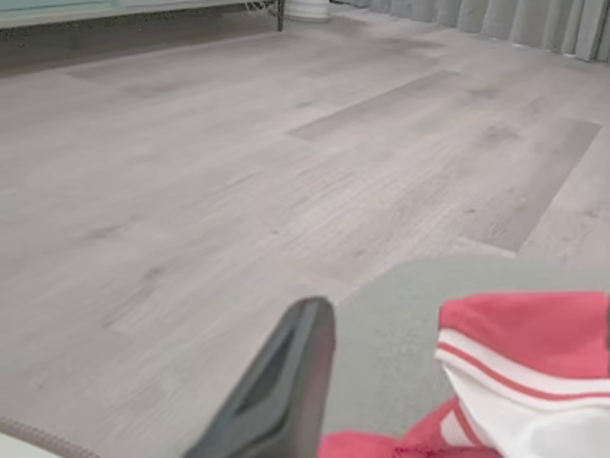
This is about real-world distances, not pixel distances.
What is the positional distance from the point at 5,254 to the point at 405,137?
3.576 ft

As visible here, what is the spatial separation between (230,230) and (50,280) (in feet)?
1.055

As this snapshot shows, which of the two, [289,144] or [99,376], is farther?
[289,144]

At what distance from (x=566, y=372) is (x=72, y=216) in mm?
1206

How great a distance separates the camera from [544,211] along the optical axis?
60.84 inches

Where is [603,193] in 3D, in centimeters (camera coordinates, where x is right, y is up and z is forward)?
(75.5, 9.5, 168.4)

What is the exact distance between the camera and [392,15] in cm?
398.0

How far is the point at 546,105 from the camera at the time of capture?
8.045 ft

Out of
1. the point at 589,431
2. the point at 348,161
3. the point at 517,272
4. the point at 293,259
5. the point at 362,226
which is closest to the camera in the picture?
the point at 589,431

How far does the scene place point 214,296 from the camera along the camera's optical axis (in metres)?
1.139

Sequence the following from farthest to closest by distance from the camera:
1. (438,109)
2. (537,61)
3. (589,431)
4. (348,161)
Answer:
(537,61)
(438,109)
(348,161)
(589,431)

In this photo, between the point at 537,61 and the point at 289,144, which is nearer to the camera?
the point at 289,144

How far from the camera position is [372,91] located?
2377 millimetres

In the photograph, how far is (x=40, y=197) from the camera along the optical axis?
4.706 ft

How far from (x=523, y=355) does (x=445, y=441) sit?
4.8 centimetres

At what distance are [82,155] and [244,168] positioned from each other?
33.5cm

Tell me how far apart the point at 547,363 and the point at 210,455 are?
9.10 inches

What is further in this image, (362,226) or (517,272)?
(362,226)

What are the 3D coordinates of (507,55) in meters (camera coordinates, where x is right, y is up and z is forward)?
(0.961, 0.837, 3.268)

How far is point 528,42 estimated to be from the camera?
11.890ft

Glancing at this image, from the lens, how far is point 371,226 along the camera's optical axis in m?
1.411

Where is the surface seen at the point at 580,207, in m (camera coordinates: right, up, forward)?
(0.649, 0.054, 1.578)

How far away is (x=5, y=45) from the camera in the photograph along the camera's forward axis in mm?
2422
